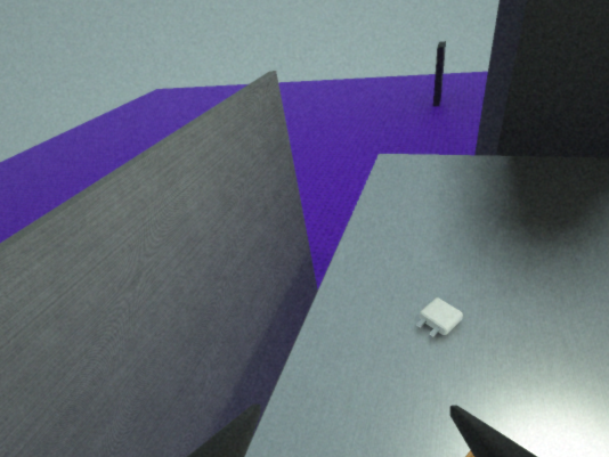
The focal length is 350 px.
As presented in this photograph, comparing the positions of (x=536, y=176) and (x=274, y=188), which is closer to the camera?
(x=536, y=176)

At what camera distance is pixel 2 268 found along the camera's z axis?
39.9cm

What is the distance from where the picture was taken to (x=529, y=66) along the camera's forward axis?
33.94 inches

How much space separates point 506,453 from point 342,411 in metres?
0.357

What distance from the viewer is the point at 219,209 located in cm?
75.9

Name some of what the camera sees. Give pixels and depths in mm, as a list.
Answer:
- plug (439, 317): 474 mm

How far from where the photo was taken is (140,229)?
57.0cm

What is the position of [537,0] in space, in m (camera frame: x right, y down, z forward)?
(0.527, -0.513, 0.788)

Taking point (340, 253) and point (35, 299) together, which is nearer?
point (35, 299)

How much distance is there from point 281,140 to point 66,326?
70.0 centimetres

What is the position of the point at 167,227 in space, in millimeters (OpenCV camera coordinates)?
(-240, -1, 622)

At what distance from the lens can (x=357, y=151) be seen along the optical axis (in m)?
2.754

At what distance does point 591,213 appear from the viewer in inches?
24.60

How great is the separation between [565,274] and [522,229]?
0.120m

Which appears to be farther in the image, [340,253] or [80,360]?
[340,253]

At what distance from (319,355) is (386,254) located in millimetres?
233

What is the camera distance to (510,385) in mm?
399

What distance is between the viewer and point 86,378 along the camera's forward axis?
0.498 m
